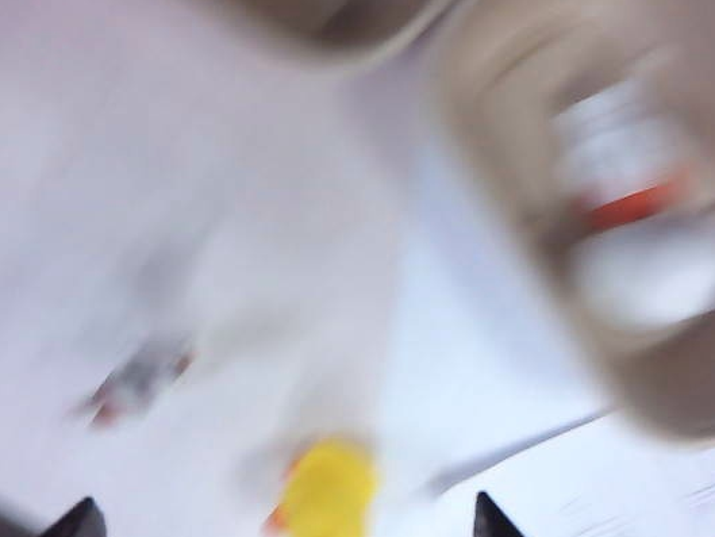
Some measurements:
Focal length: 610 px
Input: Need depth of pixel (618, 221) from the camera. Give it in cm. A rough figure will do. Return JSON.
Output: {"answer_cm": 24}
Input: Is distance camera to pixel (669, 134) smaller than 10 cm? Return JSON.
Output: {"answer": false}
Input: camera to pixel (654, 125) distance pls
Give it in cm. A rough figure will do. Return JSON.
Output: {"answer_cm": 23}
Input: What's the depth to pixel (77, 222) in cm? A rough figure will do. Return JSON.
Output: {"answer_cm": 25}
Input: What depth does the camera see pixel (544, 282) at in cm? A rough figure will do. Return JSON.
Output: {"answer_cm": 25}
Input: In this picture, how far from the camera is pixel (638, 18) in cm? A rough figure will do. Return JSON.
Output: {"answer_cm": 24}
